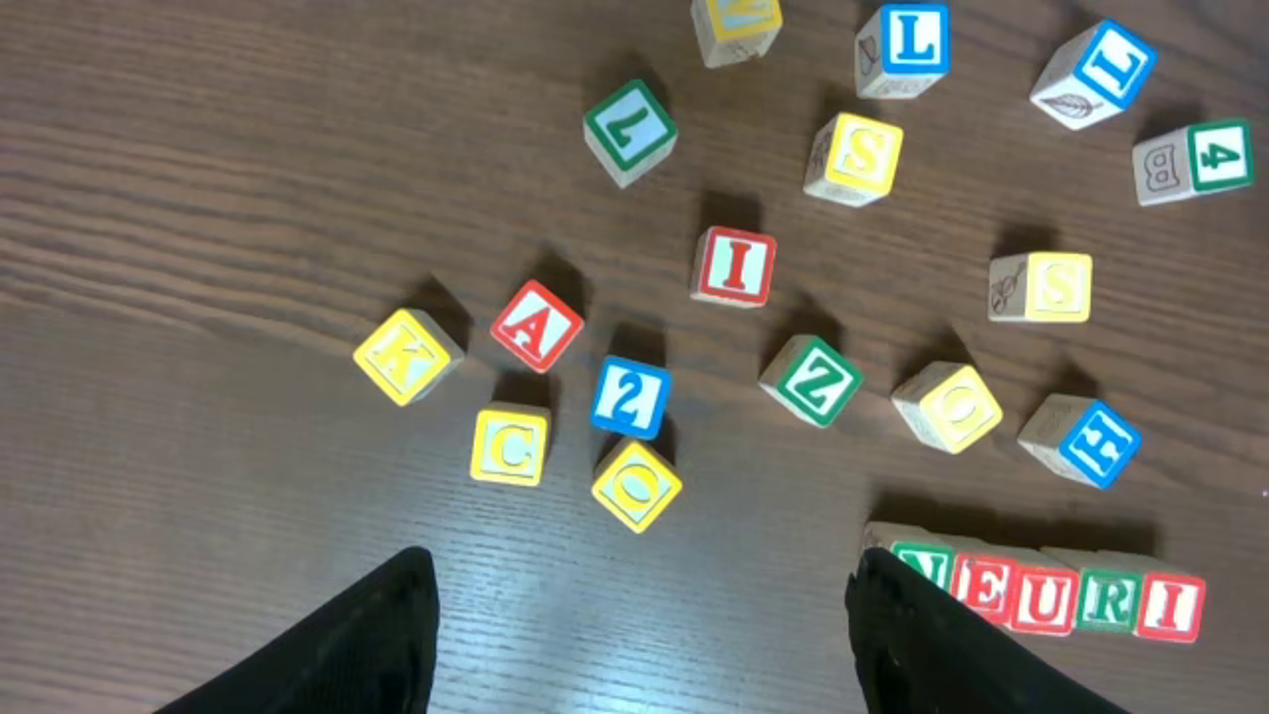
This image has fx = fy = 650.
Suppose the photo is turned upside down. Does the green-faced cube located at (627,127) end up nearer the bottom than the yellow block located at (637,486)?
Yes.
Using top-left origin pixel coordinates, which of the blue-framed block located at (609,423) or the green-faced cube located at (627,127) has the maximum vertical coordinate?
The blue-framed block.
